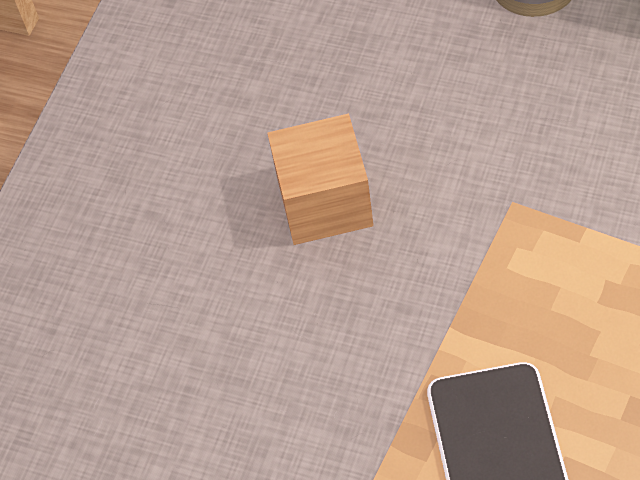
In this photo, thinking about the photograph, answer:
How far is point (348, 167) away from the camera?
0.97 meters

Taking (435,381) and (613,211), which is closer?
(435,381)

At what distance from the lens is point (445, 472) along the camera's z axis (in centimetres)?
90.4

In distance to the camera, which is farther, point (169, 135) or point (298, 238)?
point (169, 135)

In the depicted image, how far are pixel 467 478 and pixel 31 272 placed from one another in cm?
35.1

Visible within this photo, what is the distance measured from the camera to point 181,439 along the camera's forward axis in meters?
0.94

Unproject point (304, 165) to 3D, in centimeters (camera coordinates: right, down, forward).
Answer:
(-1.1, -5.1, 98.0)

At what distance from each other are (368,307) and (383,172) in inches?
4.46

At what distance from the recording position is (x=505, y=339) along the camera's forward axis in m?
0.96

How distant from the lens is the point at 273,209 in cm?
103.4

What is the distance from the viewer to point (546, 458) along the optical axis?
90.1cm

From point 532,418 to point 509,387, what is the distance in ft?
0.09

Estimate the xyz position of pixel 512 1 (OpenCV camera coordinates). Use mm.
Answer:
(149, -184, 1099)

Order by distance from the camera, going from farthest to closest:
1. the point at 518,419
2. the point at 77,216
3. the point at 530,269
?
the point at 77,216 > the point at 530,269 > the point at 518,419

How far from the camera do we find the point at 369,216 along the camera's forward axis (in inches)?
39.61

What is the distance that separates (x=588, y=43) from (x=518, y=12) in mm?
61

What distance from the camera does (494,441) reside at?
0.91 m
